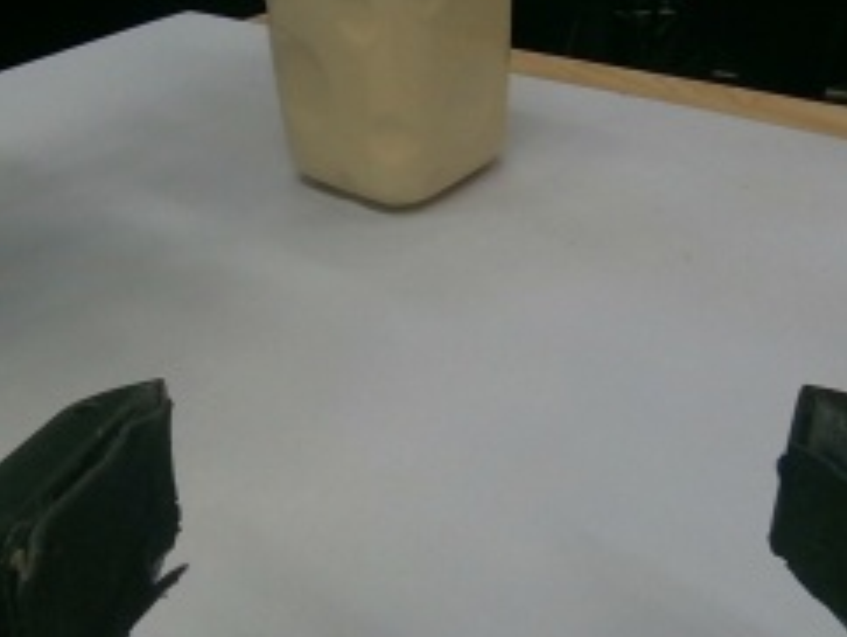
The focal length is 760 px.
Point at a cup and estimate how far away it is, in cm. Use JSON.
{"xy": [393, 71], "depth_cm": 28.6}
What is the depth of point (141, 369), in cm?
26.0
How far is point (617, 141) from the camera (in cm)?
37.3
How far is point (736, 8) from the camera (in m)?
1.586
